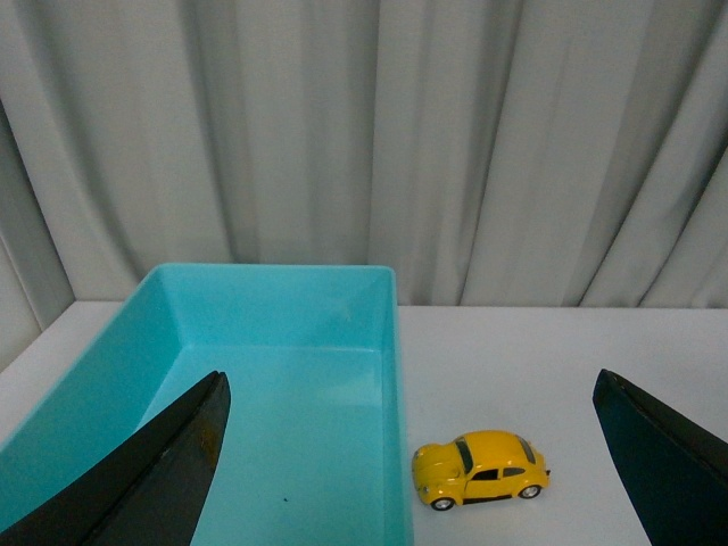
L/R of the yellow beetle toy located at x=480, y=469 w.r.t. gripper:
right
Up/down (gripper camera) from the tool axis to the yellow beetle toy located at x=480, y=469:
down
fingertips to the yellow beetle toy located at x=480, y=469 along approach axis:
14 centimetres
